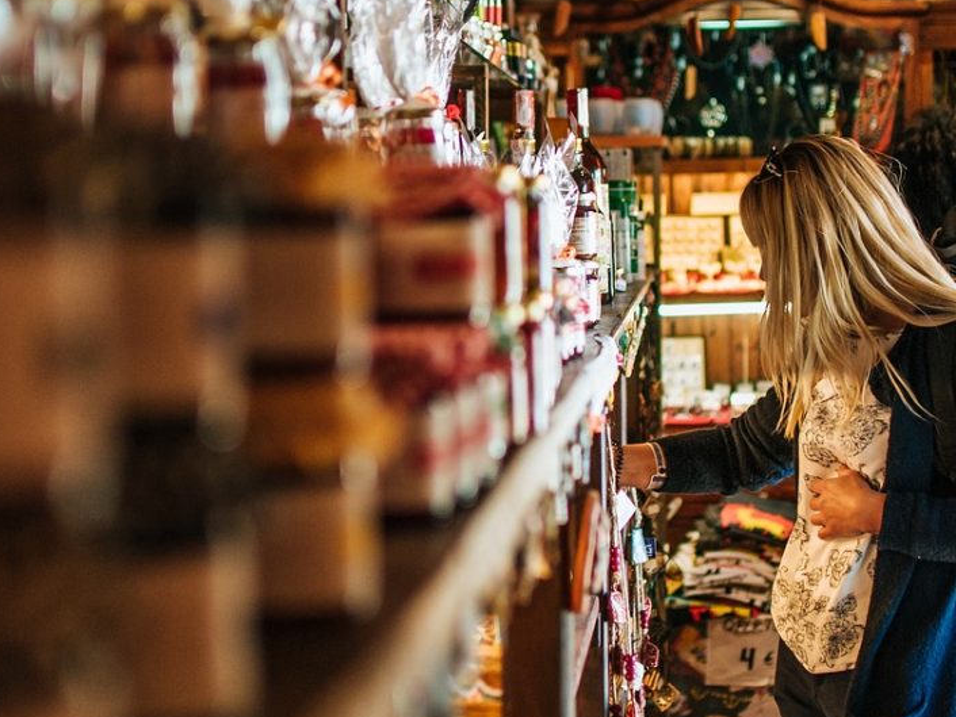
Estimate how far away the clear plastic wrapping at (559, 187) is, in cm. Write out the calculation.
Opposite edges: (549, 136), (555, 258)
Actual size ~ 18.8 cm
Apparent size = sqrt((555 - 549)**2 + (258 - 136)**2) = 122 px
Focal length ~ 1560 px
Depth = focal length * actual size / apparent size = 1560 * 18.8 / 122 = 240.4 cm
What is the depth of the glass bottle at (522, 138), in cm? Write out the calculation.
Opposite edges: (523, 89), (523, 174)
Actual size ~ 14.2 cm
Apparent size = 174 - 89 = 85 px
Depth = focal length * actual size / apparent size = 1560 * 14.2 / 85 = 260.6 cm
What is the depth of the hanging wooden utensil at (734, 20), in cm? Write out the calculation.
Opposite edges: (735, 2), (730, 38)
Actual size ~ 15.9 cm
Apparent size = sqrt((735 - 730)**2 + (38 - 2)**2) = 36 px
Depth = focal length * actual size / apparent size = 1560 * 15.9 / 36 = 689.0 cm
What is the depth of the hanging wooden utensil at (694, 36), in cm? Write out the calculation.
Opposite edges: (693, 16), (698, 56)
Actual size ~ 17.7 cm
Apparent size = sqrt((698 - 693)**2 + (56 - 16)**2) = 40 px
Depth = focal length * actual size / apparent size = 1560 * 17.7 / 40 = 690.3 cm
